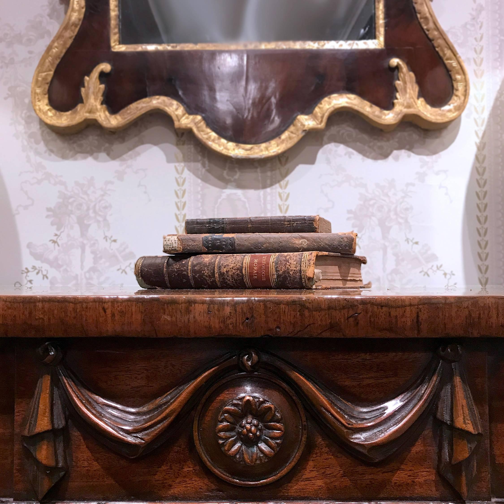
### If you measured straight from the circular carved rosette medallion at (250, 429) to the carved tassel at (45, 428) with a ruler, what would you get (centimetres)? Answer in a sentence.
Going straight from the circular carved rosette medallion at (250, 429) to the carved tassel at (45, 428) covers 19.4 cm.

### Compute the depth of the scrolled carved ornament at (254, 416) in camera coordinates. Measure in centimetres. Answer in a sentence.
The scrolled carved ornament at (254, 416) sits 65.6 cm from the camera.

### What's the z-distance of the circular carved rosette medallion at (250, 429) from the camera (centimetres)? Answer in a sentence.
The estimated depth of the circular carved rosette medallion at (250, 429) from the camera is 64.9 cm.

